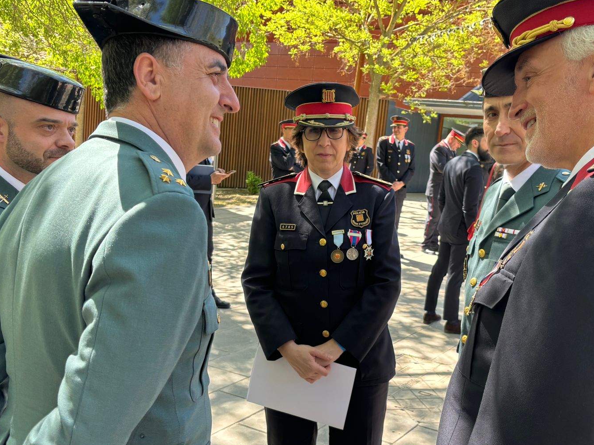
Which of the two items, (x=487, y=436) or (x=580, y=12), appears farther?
(x=580, y=12)

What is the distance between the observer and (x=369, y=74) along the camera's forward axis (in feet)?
55.1

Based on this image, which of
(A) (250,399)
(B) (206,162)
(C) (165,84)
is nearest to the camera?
(C) (165,84)

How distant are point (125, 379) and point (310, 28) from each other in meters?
13.4

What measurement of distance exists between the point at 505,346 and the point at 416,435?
336cm

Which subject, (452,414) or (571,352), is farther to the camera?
(452,414)

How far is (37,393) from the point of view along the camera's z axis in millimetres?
1296

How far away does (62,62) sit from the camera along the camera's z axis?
8.68m

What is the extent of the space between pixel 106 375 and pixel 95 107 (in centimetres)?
1968

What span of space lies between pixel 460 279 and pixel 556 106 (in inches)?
218

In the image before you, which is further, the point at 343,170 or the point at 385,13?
the point at 385,13

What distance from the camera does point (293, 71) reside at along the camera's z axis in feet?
85.9

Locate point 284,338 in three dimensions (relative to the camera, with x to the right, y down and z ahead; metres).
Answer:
(-0.05, 0.51, 2.65)

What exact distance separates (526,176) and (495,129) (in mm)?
316

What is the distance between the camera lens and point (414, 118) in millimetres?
23619

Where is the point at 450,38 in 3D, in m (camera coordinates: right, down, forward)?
(3.37, -4.03, 13.22)

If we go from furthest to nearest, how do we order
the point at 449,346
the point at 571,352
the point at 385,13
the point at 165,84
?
1. the point at 385,13
2. the point at 449,346
3. the point at 165,84
4. the point at 571,352

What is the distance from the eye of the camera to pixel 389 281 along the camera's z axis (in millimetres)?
2721

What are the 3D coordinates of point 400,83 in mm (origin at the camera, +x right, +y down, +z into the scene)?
(3564, -4781, 20804)

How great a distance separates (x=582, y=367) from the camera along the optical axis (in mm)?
929

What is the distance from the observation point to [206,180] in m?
7.02

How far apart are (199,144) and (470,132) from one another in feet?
22.2

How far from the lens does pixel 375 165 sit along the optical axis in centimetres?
1248
